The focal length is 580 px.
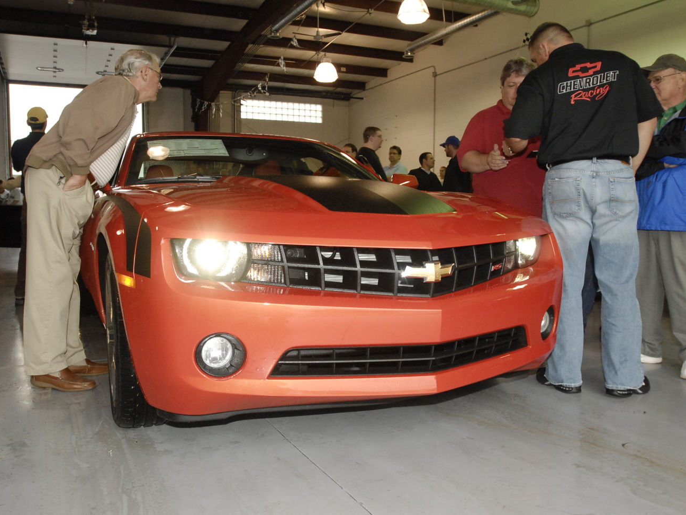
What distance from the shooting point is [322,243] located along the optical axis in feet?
5.45

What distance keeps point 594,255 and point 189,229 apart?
5.43 feet

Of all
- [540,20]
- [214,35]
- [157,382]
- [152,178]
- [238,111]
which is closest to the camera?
[157,382]

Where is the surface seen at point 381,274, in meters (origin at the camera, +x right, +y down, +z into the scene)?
(0.12, 0.05, 1.75)

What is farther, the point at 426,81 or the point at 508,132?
the point at 426,81

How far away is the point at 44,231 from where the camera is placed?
2.39 meters

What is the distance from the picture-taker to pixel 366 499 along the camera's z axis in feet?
4.98

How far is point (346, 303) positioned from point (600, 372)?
5.67ft

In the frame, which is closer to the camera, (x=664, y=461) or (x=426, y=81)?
(x=664, y=461)

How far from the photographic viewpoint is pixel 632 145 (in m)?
2.24

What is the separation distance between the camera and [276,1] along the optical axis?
32.6ft

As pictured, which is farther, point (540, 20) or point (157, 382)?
point (540, 20)

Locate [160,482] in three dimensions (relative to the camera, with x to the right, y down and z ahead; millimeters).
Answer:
(-512, 631, 1616)

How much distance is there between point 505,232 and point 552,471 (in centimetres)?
77

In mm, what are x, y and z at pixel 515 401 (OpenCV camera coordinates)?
(694, 579, 2312)

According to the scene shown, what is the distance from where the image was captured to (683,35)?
25.3ft

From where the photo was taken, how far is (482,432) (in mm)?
1986

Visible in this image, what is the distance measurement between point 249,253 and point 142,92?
1255 mm

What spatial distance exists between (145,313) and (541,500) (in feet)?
3.93

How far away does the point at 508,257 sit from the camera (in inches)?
81.4

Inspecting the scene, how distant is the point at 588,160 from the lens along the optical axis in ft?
7.46

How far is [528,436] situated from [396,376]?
57 centimetres

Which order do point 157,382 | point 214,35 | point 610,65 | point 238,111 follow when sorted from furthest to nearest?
point 238,111, point 214,35, point 610,65, point 157,382
